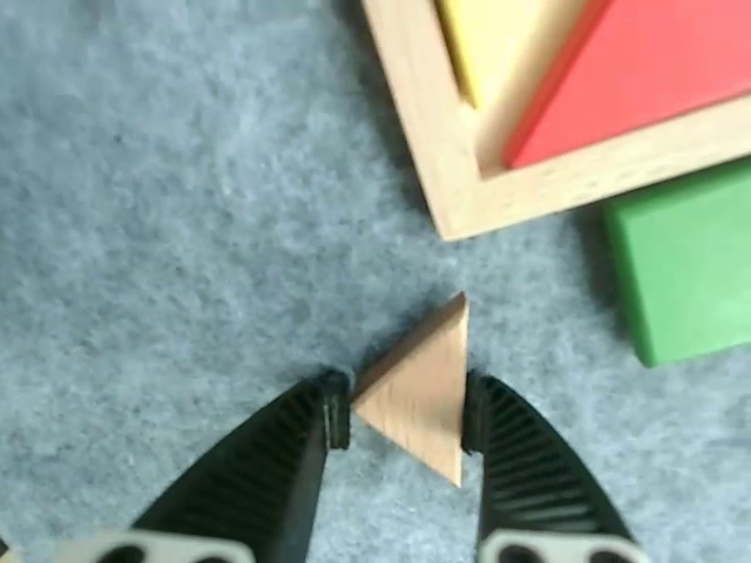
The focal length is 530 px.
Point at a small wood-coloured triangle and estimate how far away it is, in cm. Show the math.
Position in the image: (413, 388)
Endpoints: (356, 384), (465, 389)
Size in the image = sqrt((465 - 356)**2 + (389 - 384)**2) = 109 px
True size ~ 2.3 cm
Depth = focal length * true size / size in the image = 530 * 2.3 / 109 = 11.2 cm
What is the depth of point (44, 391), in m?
0.121
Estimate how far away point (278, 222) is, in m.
0.097
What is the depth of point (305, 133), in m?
0.089
